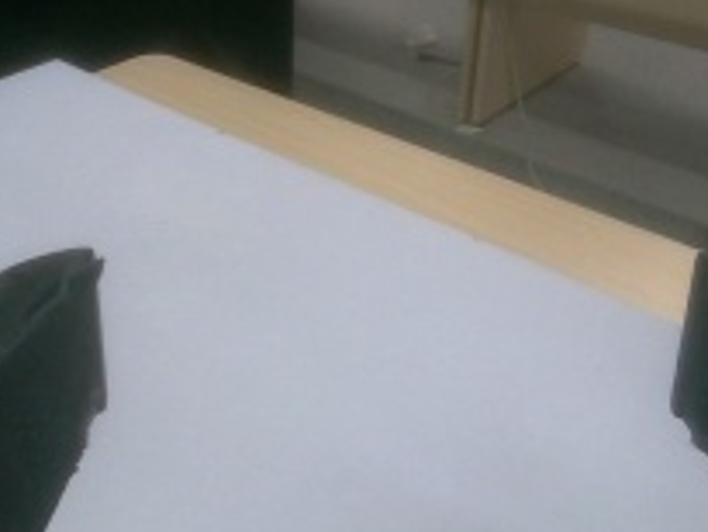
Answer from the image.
Operator: What distance is the spot at [388, 481] from the camera at?
Robot: 288 millimetres
Operator: Estimate depth: the spot at [481, 60].
Robot: 1805 millimetres
Operator: Can you tell if the spot at [260, 519] is closer to the camera than the spot at [398, 288]?
Robot: yes
Operator: The spot at [25, 323] and the spot at [547, 112]: which one is nearer to the camera?
Robot: the spot at [25, 323]
Operator: i need the depth for the spot at [609, 385]
Robot: 330 millimetres
